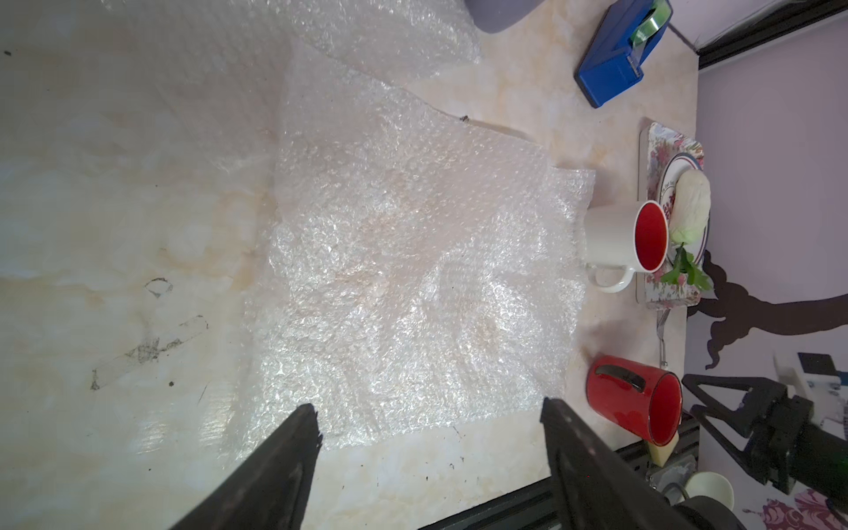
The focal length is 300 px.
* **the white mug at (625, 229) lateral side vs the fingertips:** right
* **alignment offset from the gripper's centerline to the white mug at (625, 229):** right 24 centimetres; down 4 centimetres
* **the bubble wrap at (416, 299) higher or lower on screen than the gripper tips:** higher
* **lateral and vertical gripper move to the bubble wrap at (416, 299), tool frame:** left 1 centimetre, down 8 centimetres
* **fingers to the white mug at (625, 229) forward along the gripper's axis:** 27 centimetres
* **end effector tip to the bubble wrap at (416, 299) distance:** 20 centimetres
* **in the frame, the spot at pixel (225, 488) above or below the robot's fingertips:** below
